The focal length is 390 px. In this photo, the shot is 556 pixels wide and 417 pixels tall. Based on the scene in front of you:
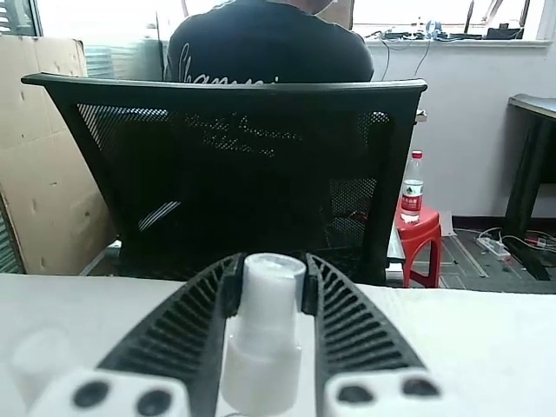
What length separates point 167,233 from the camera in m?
0.592

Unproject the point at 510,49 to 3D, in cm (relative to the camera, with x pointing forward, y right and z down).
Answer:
(152.4, 87.2, -62.1)

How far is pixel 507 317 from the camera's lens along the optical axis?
0.348 metres

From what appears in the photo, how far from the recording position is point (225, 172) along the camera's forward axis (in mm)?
511

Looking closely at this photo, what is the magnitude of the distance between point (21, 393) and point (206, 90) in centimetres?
31.9

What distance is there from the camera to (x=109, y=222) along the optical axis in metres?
1.226

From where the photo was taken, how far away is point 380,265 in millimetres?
575

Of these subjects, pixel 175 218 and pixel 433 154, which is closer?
pixel 175 218

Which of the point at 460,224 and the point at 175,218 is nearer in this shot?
the point at 175,218

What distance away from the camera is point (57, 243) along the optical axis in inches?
39.46

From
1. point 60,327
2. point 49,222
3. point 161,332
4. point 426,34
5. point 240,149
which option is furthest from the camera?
point 426,34

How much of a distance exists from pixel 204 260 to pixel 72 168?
656 mm

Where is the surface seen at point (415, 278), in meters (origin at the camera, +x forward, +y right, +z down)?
(1.275, 0.422, 0.227)

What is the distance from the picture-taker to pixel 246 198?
536mm

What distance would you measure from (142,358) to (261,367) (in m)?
0.053

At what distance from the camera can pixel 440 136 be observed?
167.8 cm

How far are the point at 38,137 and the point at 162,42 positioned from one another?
84.0 cm
